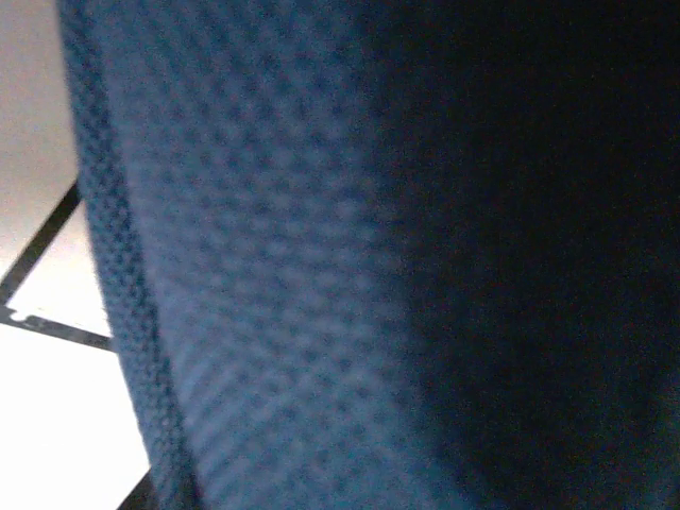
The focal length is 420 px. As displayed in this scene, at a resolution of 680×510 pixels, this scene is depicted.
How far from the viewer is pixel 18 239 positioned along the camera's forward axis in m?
0.093

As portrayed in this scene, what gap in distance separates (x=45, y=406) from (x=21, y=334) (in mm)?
24

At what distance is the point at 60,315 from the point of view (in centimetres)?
10.5

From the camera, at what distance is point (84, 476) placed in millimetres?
127

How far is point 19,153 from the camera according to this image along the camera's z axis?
0.087 m

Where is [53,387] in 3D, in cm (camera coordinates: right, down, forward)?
(-7.5, 3.4, 11.0)

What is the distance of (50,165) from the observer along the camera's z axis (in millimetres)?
92

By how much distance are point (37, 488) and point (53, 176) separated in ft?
0.291

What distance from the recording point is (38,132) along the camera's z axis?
0.088 meters

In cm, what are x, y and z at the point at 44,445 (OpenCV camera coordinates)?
(-8.0, 5.1, 11.4)

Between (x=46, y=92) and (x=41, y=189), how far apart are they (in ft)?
0.068

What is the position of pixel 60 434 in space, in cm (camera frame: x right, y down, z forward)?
(-7.7, 4.9, 11.6)

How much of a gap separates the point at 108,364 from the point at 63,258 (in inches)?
1.41

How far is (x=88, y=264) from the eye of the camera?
105mm

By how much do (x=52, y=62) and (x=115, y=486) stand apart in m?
0.127

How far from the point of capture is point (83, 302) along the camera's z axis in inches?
4.24

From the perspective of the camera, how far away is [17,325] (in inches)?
3.87
